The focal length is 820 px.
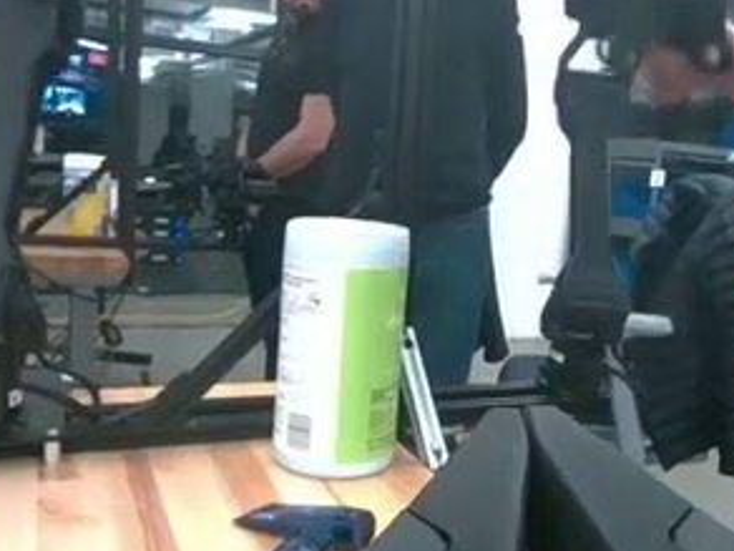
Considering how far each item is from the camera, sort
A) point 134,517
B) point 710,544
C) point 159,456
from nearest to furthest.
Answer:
point 710,544, point 134,517, point 159,456

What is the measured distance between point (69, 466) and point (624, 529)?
0.702 metres

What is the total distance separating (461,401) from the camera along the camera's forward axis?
2.747ft

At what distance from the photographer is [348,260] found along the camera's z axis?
2.164ft

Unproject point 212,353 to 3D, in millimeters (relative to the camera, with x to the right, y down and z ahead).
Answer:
(-138, 71, 757)

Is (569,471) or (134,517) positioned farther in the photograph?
(134,517)

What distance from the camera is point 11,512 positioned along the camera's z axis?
0.620m

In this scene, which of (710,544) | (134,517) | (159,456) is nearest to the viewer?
(710,544)

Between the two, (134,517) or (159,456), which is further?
(159,456)

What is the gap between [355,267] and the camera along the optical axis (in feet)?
2.166

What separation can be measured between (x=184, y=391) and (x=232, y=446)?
68 millimetres

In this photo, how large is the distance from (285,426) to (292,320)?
9.5 cm

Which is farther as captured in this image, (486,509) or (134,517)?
(134,517)

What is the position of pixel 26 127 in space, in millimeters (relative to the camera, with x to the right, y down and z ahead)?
(-289, -127, 734)

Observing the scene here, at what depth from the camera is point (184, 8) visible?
4196mm

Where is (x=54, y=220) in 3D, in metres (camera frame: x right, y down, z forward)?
(-0.779, -0.137, 2.144)

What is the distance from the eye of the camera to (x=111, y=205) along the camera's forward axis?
7.392ft

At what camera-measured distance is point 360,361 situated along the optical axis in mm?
674

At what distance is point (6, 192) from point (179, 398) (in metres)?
0.228

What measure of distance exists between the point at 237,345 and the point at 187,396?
0.067 m

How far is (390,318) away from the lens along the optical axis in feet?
2.244

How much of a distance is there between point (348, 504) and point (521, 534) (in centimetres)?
59.6

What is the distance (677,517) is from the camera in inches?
2.79
